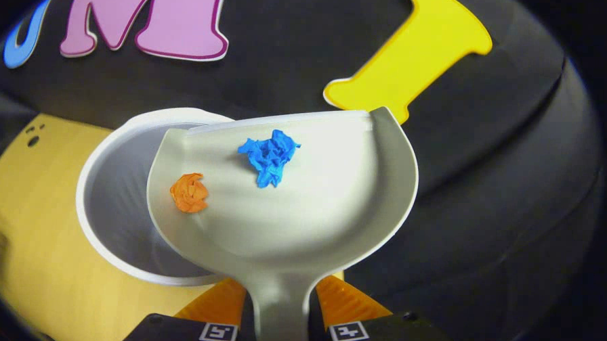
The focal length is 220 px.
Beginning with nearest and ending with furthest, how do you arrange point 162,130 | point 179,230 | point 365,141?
1. point 179,230
2. point 365,141
3. point 162,130

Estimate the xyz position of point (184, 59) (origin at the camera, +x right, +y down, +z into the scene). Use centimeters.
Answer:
(-17.8, -19.8, 25.7)

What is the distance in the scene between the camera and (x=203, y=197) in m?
0.16

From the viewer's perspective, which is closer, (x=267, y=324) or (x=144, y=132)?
(x=267, y=324)

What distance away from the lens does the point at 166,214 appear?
13.4 cm

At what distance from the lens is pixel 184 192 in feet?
0.51

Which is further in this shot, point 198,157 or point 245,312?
point 198,157

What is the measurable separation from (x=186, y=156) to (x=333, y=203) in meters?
0.14

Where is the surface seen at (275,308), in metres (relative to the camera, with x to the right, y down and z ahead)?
(-0.012, 0.080, 0.090)

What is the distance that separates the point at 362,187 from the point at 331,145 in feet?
0.15

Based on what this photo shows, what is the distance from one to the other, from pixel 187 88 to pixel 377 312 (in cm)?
41.3

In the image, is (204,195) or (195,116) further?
(195,116)

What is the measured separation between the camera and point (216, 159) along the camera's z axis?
17.7cm

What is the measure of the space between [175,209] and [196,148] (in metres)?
0.07

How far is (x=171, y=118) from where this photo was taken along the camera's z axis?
0.25 metres

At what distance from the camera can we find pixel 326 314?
8.1 centimetres

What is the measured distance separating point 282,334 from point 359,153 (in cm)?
15.6

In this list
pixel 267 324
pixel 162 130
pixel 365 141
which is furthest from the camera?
pixel 162 130

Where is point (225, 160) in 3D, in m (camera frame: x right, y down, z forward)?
(-0.067, -0.010, 0.176)

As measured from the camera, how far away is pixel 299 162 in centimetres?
17.5

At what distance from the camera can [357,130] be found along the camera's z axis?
0.603 ft

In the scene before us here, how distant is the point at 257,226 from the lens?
154 millimetres

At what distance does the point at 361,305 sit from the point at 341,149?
13.2cm
